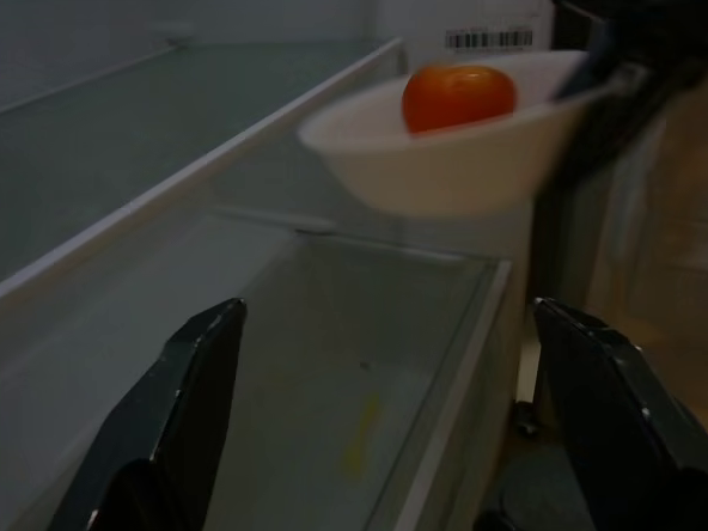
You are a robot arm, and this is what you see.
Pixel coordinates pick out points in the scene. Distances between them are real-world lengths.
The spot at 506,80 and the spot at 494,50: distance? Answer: I get 0.148 meters.
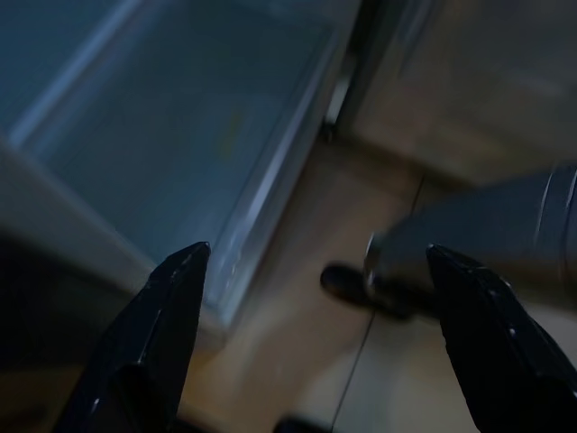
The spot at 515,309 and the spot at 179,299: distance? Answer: I get 0.074 meters.
